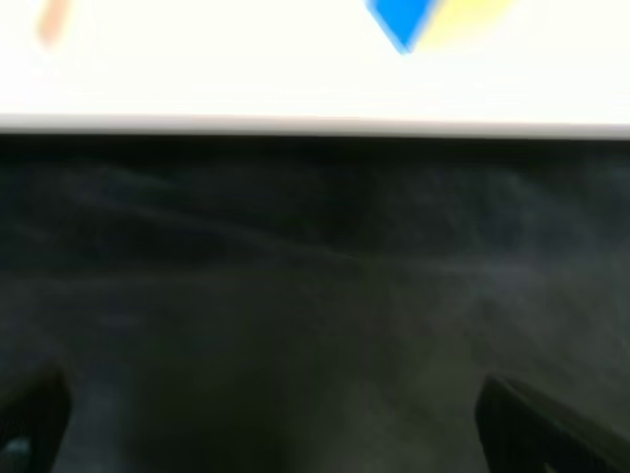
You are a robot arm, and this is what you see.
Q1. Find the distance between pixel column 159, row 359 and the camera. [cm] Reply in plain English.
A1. That's 20.0 centimetres.

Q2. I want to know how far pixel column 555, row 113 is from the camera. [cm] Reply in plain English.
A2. Somewhere near 20.3 centimetres.

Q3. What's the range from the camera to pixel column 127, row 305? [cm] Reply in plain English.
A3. About 20.7 centimetres from the camera.

